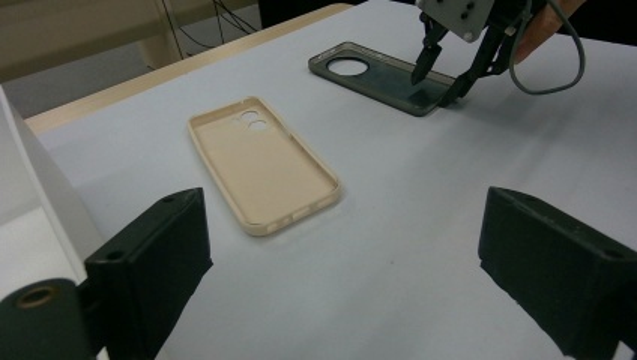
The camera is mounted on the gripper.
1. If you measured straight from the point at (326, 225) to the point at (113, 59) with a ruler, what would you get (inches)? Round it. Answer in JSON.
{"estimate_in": 101}
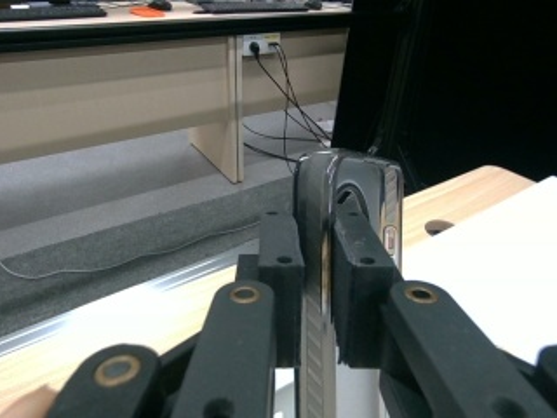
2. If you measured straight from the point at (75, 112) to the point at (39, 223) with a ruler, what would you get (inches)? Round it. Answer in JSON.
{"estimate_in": 21}
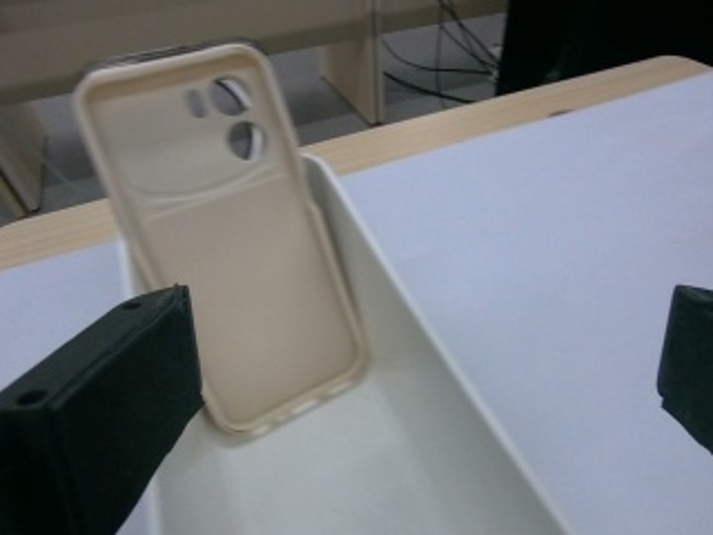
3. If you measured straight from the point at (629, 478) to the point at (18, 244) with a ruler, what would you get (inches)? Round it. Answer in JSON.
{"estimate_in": 18}
